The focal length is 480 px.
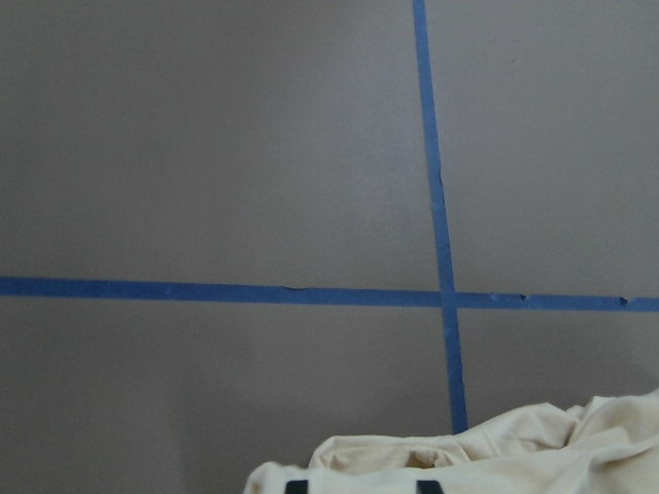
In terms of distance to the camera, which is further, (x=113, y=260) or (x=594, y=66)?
(x=594, y=66)

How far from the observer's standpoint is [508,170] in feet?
1.103

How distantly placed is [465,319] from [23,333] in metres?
0.245

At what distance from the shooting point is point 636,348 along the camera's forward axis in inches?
12.36

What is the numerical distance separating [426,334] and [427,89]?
0.176m

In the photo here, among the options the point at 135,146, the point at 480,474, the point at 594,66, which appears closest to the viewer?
the point at 480,474

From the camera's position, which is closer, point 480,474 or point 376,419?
point 480,474

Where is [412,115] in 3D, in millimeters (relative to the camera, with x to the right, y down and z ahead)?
(57, -93, 333)

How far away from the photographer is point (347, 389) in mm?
267

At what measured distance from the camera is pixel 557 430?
27.8 centimetres

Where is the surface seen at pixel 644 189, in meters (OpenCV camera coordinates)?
(0.234, -0.045, 0.356)

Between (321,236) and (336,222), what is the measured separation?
0.52 inches

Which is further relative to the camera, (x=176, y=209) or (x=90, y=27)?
(x=90, y=27)

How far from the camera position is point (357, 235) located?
297mm

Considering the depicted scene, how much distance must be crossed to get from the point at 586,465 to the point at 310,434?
0.465 ft

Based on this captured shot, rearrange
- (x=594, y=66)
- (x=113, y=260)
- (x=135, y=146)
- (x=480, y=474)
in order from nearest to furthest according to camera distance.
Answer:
(x=480, y=474), (x=113, y=260), (x=135, y=146), (x=594, y=66)

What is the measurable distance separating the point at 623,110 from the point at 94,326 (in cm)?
40.5

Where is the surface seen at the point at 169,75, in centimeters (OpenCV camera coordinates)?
(-10.2, -11.1, 30.4)

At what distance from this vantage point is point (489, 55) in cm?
36.5

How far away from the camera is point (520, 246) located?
0.319 meters

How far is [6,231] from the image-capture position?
0.841ft

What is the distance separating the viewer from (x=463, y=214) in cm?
31.8

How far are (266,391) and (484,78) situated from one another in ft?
0.891
